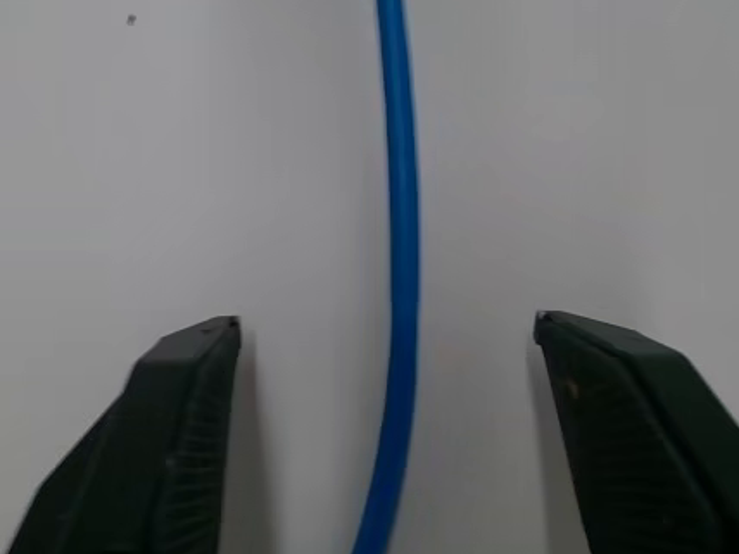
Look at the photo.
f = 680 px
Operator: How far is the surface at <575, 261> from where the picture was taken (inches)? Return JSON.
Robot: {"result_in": 5}
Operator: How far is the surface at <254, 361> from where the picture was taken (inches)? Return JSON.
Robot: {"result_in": 5}
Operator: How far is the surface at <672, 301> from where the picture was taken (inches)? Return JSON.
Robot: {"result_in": 5}
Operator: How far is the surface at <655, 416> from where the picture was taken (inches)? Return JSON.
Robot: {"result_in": 3}
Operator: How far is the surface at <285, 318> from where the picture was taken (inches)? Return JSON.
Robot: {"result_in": 5}
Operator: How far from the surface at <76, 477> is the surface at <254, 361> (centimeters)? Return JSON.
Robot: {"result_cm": 5}
